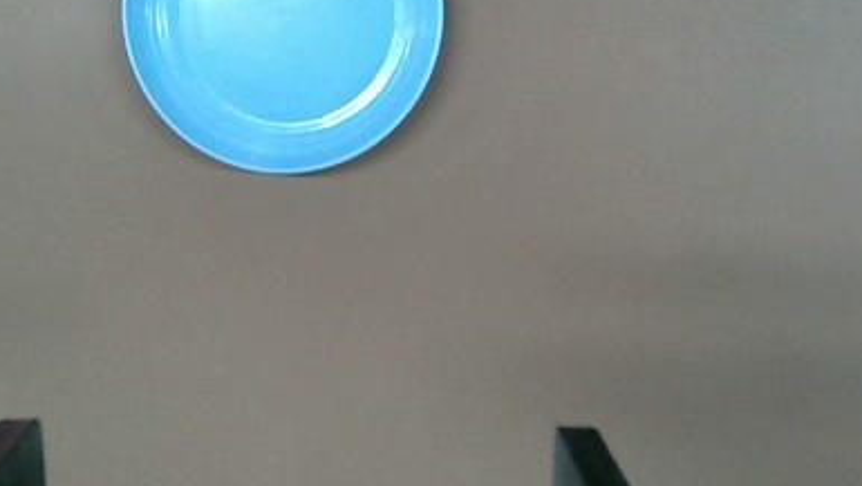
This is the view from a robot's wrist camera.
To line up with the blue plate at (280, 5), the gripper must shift left.
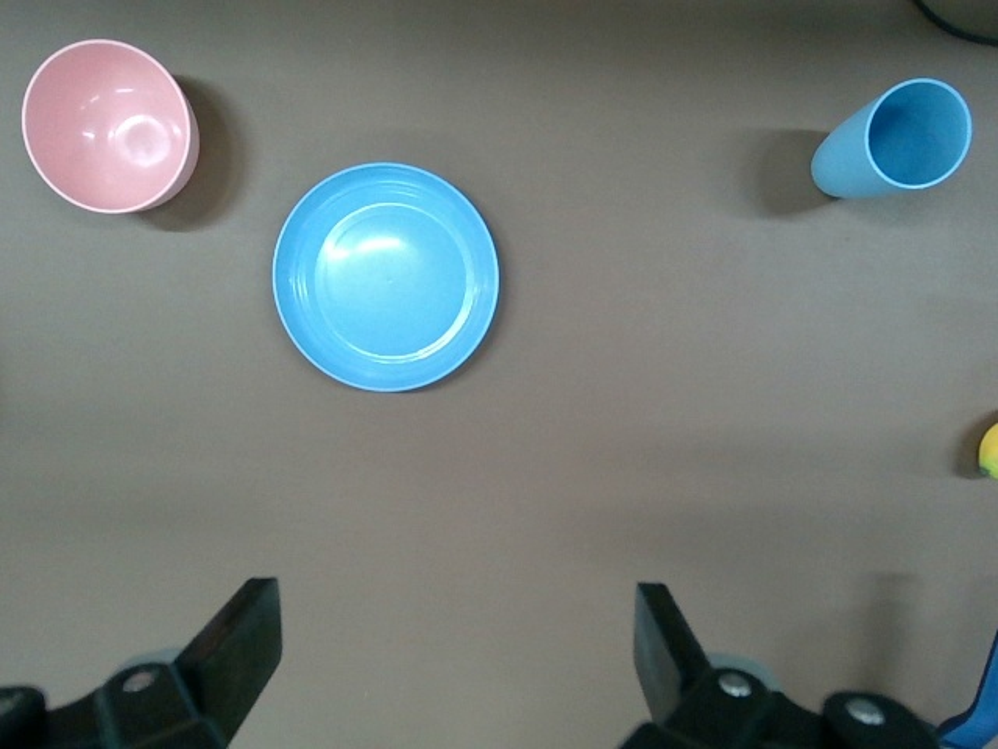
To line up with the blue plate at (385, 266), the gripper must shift left.
